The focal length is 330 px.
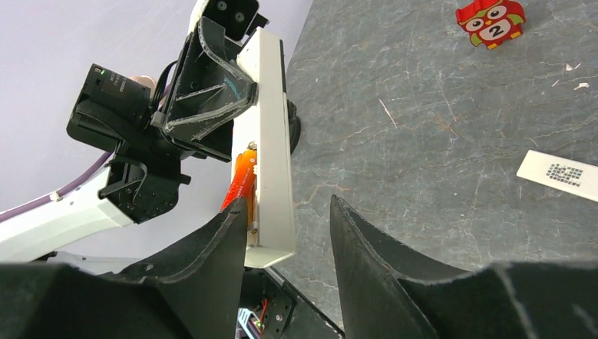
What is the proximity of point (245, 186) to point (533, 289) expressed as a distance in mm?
136

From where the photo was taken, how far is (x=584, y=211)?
29.1cm

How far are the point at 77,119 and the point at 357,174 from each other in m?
0.373

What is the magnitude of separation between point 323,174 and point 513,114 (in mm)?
299

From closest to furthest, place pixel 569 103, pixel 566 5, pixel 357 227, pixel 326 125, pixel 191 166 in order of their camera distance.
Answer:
pixel 357 227 → pixel 569 103 → pixel 566 5 → pixel 326 125 → pixel 191 166

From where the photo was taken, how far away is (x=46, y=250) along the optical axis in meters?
0.373

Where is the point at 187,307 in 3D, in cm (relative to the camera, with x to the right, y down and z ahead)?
(-2.1, 2.7, 6.4)

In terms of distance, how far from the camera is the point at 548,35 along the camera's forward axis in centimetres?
35.8

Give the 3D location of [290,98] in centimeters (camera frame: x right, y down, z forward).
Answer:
(-1.9, -16.3, 75.4)

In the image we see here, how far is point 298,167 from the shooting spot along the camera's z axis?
2.130 feet

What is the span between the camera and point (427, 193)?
1.358 ft

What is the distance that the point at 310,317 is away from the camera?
19.65 inches

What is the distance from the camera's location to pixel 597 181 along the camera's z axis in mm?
287

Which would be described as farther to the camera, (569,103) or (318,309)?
(318,309)

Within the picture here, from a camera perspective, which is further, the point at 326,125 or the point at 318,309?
the point at 326,125

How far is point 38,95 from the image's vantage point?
621 millimetres

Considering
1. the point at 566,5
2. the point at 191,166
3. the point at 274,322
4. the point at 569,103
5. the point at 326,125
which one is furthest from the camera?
the point at 191,166

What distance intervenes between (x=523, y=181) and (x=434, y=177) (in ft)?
0.317

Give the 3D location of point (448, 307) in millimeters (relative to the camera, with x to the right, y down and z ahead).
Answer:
(21, 19, 46)

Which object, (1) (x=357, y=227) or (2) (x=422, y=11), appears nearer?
(1) (x=357, y=227)

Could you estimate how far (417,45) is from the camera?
1.643 feet

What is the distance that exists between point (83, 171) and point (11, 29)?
0.935 feet

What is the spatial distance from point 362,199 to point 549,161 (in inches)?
9.18
